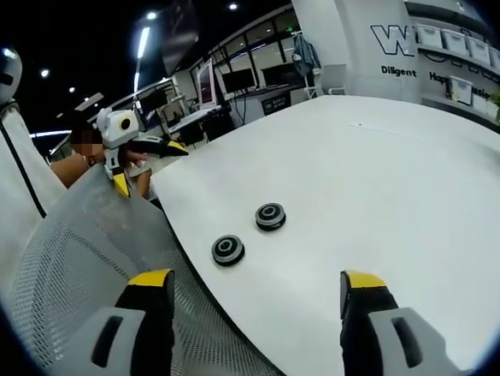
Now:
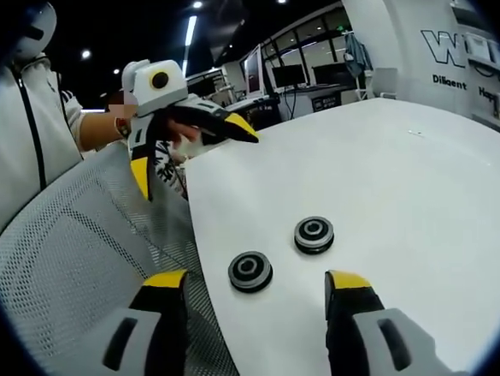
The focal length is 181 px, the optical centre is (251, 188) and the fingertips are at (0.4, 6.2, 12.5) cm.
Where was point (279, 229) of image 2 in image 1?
[242, 216]
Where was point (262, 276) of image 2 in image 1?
[237, 251]
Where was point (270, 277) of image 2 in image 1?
[243, 251]
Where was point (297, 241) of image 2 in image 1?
[258, 222]
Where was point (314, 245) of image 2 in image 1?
[270, 223]
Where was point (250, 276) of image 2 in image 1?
[228, 252]
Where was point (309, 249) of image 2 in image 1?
[268, 227]
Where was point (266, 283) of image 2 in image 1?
[241, 256]
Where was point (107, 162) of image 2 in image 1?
[93, 182]
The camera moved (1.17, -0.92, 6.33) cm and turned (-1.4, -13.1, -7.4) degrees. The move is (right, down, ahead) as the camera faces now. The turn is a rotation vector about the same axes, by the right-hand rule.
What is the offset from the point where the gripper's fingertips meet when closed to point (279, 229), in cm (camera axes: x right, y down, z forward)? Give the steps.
Match in image 1: (242, 216)
Lens distortion: too large to triangulate
Depth ≈ 22.0 cm
Right of the camera ≈ 3.5 cm
Down from the camera ≈ 5.2 cm
From the fingertips = (right, down, depth) − fingertips = (3.5, 5.2, 22.0) − (0.4, 6.2, 12.5) = (3.1, -1.0, 9.5) cm
Would closing now pinch that exact spot? no
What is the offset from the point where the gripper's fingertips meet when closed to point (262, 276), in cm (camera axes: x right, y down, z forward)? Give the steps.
Match in image 1: (237, 251)
Lens distortion: too large to triangulate
Depth ≈ 15.1 cm
Right of the camera ≈ 1.1 cm
Down from the camera ≈ 8.0 cm
From the fingertips = (right, down, depth) − fingertips = (1.1, 8.0, 15.1) − (0.4, 6.2, 12.5) = (0.7, 1.8, 2.6) cm
Would closing now pinch that exact spot? no
